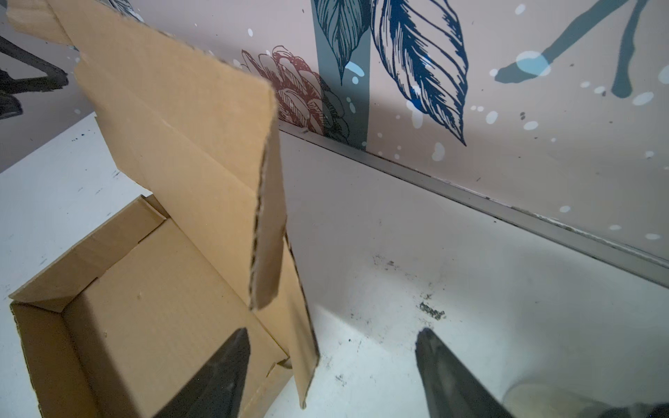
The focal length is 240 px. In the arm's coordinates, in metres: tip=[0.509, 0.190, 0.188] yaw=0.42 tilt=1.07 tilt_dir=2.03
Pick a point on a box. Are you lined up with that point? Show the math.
Box: pixel (126, 315)
Spot straight below the gripper: (344, 361)
Gap right in the picture: about -0.264 m
Gap up in the picture: about 0.048 m
Picture right, in the arm's axes = (cos(yaw), sin(yaw)) = (cos(0.42), sin(0.42)) = (0.913, 0.408)
Picture up, in the arm's axes = (-sin(yaw), cos(yaw)) = (-0.408, 0.913)
Move = gap right * picture right + gap up * picture up = -0.264 * (0.913, 0.408) + 0.048 * (-0.408, 0.913) = (-0.261, -0.064) m
New position = tip + move = (0.509, 0.190) + (-0.261, -0.064) = (0.248, 0.126) m
Length of the move = sqrt((-0.261)^2 + (-0.064)^2) = 0.269 m
Lined up (within 0.02 m)? 0.269 >= 0.02, so no
